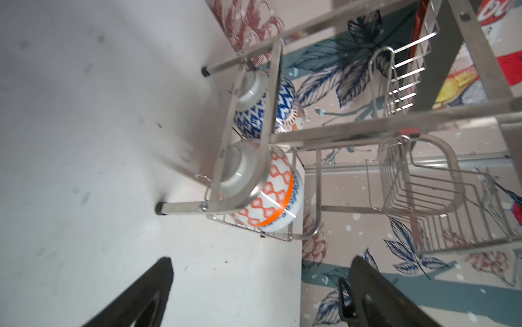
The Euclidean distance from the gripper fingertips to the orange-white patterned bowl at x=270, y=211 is 130 mm.
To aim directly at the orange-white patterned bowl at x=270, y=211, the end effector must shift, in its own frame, down.
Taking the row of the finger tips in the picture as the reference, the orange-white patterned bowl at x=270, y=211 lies above it.
